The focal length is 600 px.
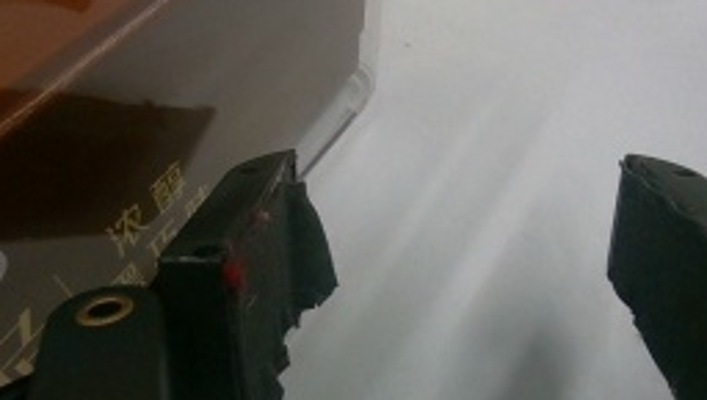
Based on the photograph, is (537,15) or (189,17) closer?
(189,17)

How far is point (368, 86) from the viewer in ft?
0.494

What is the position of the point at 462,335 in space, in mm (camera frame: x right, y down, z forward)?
(22, 27, 118)

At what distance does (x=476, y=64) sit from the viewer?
0.160 metres

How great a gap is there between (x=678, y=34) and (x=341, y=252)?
12.2cm

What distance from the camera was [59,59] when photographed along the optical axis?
69 millimetres

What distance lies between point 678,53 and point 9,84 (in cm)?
16.6

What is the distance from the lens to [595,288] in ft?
0.404

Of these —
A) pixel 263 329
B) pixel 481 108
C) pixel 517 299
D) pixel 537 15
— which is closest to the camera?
pixel 263 329

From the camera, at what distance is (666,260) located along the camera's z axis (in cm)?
7.7

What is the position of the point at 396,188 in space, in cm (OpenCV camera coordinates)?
(1.0, -0.3, 13.7)

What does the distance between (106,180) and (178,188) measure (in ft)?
0.053

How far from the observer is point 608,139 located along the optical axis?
0.146 metres

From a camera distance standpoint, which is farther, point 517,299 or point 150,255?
point 517,299

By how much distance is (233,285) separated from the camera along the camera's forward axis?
0.215ft

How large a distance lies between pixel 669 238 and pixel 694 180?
0.011 m

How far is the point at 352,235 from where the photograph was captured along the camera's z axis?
0.426 ft
